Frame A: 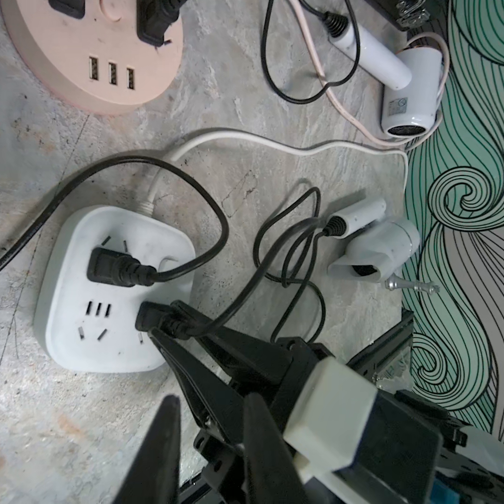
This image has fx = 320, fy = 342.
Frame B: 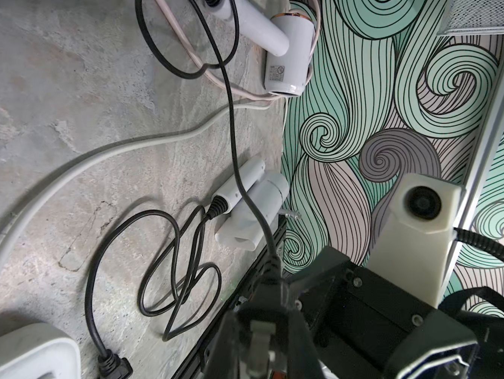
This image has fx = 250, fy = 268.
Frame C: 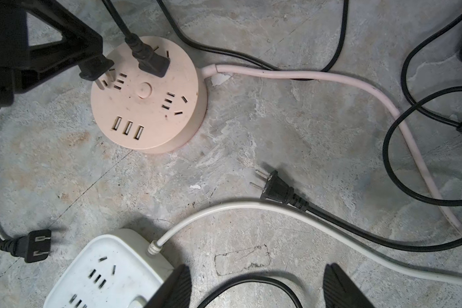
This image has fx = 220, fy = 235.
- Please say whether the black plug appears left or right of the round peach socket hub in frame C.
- Left.
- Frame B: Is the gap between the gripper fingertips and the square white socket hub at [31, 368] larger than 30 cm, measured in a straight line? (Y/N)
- N.
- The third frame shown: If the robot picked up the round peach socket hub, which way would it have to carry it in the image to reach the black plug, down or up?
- Down.
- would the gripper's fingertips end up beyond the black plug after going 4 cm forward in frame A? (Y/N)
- N.
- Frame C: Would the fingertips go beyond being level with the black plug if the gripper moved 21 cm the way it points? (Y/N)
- Y.
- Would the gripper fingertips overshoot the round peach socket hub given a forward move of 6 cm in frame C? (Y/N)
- N.
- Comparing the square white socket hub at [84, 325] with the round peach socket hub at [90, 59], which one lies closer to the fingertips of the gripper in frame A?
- The square white socket hub.
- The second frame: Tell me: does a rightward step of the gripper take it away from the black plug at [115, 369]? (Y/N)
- Y.
